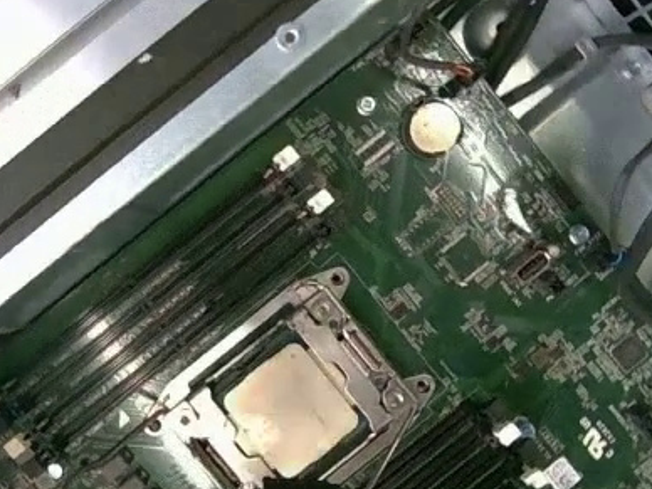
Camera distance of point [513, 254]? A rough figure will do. 0.28 m.
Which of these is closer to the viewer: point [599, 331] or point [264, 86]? Point [264, 86].
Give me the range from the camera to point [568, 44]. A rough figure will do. 0.30 m.
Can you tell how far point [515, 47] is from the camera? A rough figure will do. 0.29 m.
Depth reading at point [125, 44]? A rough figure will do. 0.29 m.
